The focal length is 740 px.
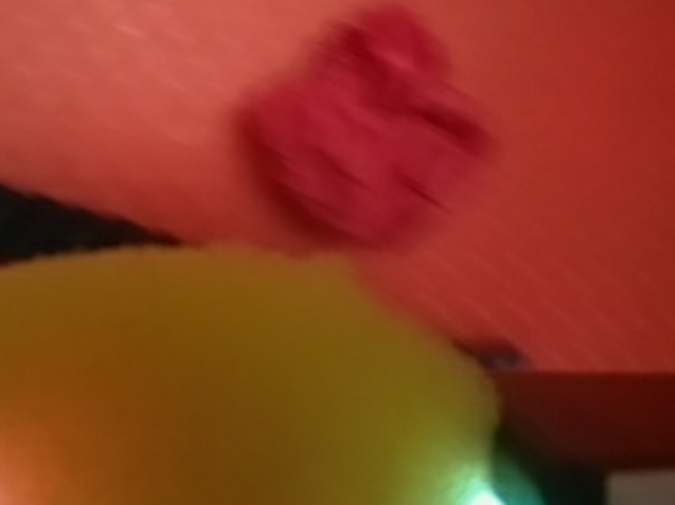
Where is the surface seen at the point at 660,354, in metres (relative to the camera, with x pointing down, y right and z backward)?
(0.028, 0.089, -0.223)

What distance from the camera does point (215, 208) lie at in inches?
7.11

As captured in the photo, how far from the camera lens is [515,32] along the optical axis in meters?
0.193

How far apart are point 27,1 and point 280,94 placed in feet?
0.217

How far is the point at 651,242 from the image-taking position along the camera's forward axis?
0.706 feet

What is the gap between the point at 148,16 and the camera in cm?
16.8

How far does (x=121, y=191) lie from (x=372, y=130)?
2.52 inches

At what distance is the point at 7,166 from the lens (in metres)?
0.165

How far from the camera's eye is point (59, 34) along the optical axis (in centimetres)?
16.3

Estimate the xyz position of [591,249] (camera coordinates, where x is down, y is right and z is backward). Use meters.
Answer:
(-0.001, 0.067, -0.211)

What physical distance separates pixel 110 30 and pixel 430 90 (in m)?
0.076

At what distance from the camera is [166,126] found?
174 mm

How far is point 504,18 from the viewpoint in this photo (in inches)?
7.55

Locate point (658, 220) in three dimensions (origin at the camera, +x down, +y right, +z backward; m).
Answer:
(-0.009, 0.086, -0.214)

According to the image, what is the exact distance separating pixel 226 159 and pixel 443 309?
0.069m

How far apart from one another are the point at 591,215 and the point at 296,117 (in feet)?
0.318

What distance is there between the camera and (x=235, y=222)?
183mm
